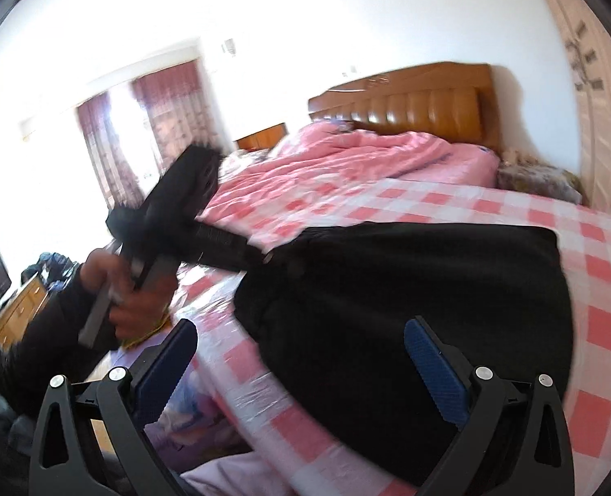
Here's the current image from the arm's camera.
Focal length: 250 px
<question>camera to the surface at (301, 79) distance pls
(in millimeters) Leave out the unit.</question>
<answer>2310</answer>
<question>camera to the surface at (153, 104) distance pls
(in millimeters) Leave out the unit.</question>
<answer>3337</answer>
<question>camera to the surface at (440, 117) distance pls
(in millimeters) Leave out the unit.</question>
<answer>1355</answer>
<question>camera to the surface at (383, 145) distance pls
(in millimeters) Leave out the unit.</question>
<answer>1440</answer>
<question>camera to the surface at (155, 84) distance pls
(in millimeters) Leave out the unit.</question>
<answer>3213</answer>
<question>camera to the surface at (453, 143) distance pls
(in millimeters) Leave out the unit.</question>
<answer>1355</answer>
